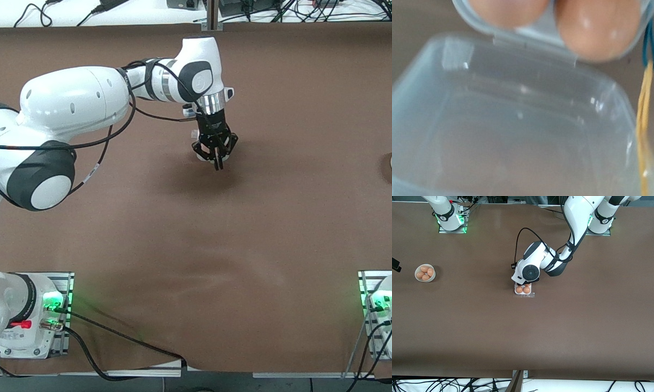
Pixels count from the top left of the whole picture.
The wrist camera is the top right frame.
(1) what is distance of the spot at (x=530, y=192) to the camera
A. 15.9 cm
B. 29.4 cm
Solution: B
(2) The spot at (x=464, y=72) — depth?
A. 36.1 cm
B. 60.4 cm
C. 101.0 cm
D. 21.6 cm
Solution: D
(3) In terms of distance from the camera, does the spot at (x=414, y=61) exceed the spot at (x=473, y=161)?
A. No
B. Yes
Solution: A
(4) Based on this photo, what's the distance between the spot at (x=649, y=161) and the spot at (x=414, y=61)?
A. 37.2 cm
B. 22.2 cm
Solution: B
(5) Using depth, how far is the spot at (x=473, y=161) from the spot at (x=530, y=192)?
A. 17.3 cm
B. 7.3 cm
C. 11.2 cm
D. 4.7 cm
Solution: B
